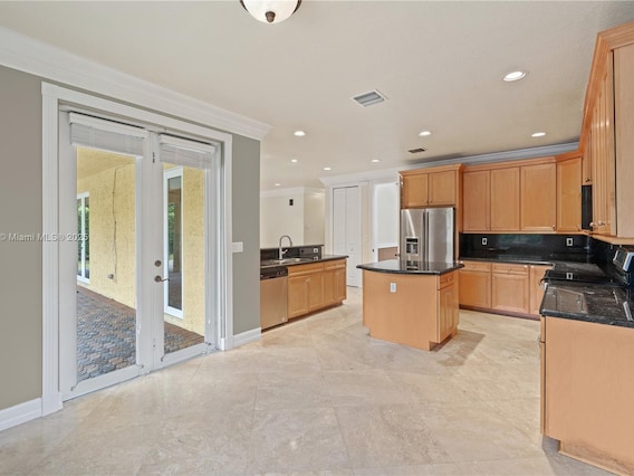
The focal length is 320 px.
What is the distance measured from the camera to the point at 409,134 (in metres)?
4.14

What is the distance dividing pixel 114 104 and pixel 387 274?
306 centimetres

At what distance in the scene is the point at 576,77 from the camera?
267 centimetres

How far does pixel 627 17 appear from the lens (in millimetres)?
1920

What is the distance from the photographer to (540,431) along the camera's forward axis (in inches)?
80.0

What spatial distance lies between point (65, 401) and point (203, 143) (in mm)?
2485

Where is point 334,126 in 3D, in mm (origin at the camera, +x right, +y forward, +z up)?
(194, 3782, 1307)

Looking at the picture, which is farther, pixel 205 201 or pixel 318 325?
pixel 318 325

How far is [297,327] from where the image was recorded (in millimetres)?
4237

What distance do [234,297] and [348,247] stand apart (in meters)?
4.07

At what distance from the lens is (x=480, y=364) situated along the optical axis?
124 inches

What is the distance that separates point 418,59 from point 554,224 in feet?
12.3

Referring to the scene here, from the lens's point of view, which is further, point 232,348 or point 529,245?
point 529,245

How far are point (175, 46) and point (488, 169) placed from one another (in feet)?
15.5

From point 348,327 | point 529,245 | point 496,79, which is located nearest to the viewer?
point 496,79

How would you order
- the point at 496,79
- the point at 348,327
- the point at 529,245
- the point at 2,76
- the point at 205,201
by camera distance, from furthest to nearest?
the point at 529,245
the point at 348,327
the point at 205,201
the point at 496,79
the point at 2,76

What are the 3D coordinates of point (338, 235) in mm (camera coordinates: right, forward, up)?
(479, 7344, 59)

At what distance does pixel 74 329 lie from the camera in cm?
231

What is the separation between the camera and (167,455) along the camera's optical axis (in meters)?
1.81

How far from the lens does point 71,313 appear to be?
2307mm

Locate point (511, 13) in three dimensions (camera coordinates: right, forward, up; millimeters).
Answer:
(1096, 1863, 1264)

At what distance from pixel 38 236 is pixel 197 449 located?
1769mm

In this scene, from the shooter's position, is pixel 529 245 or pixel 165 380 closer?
pixel 165 380
